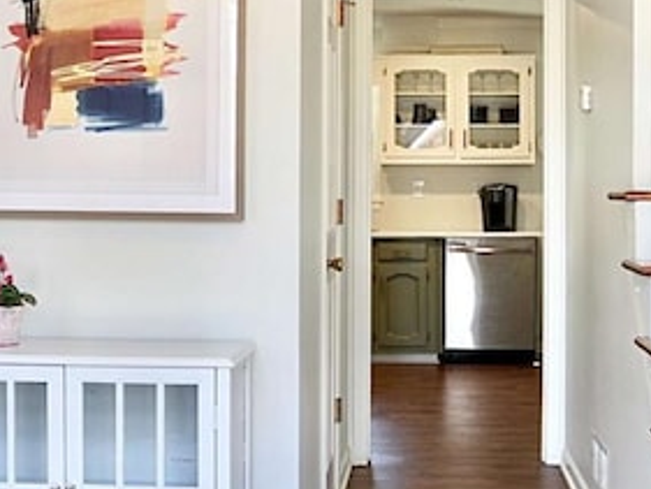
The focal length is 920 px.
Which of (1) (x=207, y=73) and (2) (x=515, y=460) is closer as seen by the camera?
(1) (x=207, y=73)

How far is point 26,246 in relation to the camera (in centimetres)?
260

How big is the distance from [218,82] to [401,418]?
2.94 meters

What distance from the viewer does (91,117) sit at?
99.1 inches

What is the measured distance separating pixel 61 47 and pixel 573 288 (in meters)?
2.31

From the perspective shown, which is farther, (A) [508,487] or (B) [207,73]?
(A) [508,487]

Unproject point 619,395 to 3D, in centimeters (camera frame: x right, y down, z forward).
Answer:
(91, 47, 282)

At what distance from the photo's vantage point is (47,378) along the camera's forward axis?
7.52ft

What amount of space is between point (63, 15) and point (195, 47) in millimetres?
367

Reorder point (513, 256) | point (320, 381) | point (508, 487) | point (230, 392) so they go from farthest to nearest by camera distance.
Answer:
point (513, 256), point (508, 487), point (320, 381), point (230, 392)

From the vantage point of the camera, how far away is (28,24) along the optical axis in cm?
253

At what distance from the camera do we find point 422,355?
258 inches

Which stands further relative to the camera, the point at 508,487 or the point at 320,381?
the point at 508,487

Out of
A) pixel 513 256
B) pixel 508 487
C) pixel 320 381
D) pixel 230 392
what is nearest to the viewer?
pixel 230 392

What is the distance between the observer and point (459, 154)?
6.76 metres

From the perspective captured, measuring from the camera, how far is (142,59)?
249cm

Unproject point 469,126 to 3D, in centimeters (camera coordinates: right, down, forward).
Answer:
(107, -88, 677)

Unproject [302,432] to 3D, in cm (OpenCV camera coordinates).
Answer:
(-6, 52, 261)

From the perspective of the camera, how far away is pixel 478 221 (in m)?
6.94

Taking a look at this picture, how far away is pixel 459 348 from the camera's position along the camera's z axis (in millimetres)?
6485

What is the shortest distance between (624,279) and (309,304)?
3.14 feet

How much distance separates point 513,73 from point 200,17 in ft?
15.2

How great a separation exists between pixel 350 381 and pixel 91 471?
1886 millimetres
